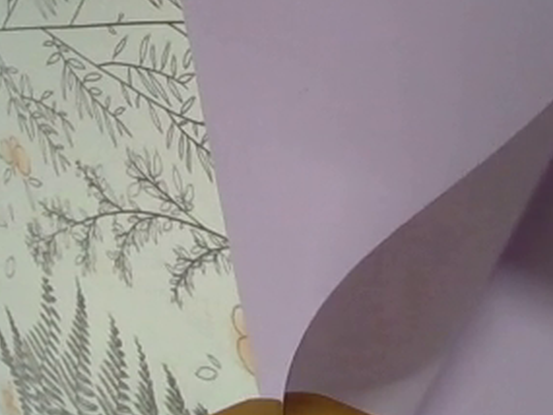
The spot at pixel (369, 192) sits 0.13 m from the camera.
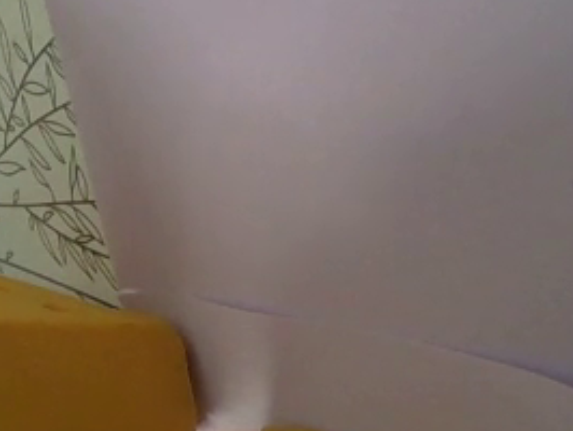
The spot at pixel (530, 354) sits 0.07 m from the camera.
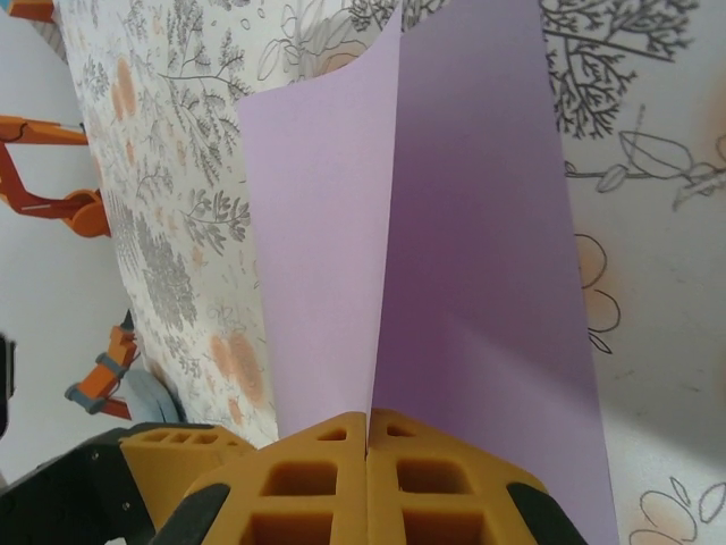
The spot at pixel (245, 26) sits 0.17 m from the camera.
